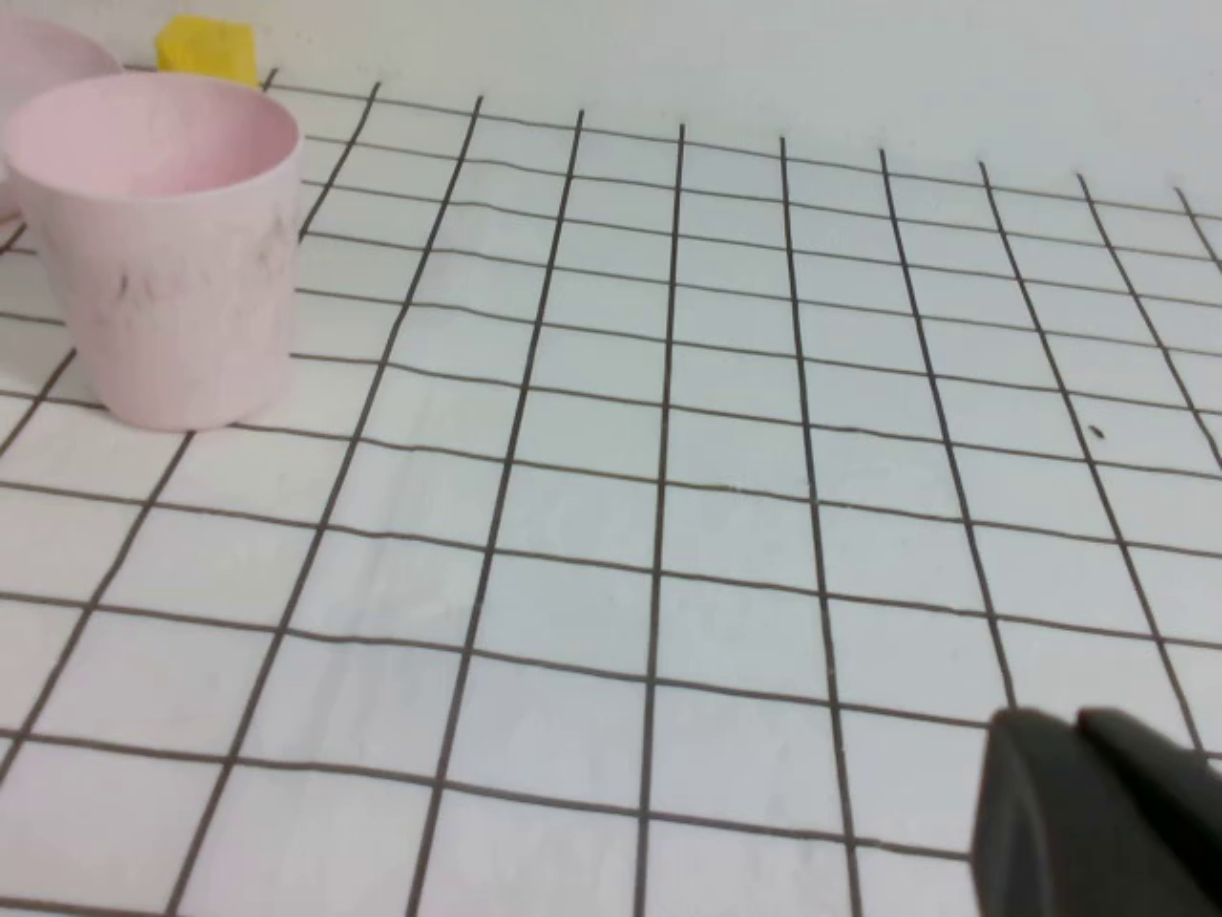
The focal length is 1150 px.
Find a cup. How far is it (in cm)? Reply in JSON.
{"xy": [155, 180], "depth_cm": 36.0}
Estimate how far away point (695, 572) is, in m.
0.366
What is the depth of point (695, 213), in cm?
51.9
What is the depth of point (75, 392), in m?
0.385
